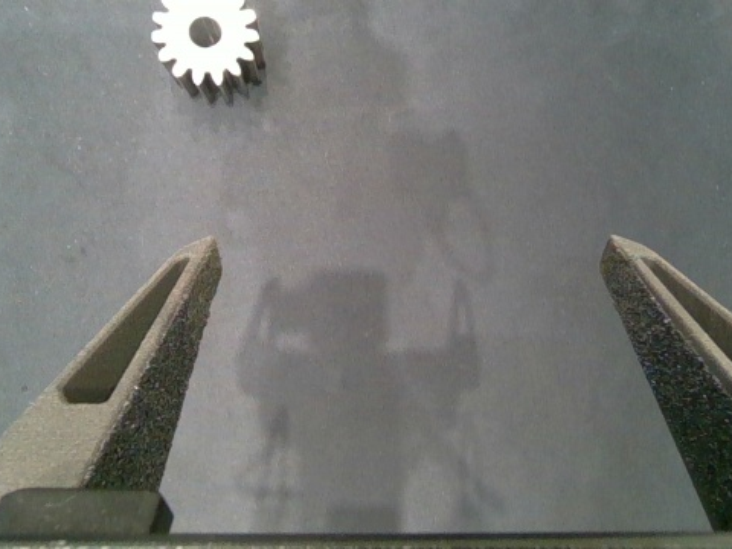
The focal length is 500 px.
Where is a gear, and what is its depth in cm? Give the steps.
Pixel: (208, 37)
Opposite edges: (159, 51), (261, 51)
Span in pixels = 261 - 159 = 102 px
Real span ≈ 4.8 cm
Depth = focal length × real span / span in pixels = 500 × 4.8 / 102 = 23.5 cm
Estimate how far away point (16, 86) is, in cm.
25.5
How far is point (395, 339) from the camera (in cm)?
27.5
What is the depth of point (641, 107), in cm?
28.9
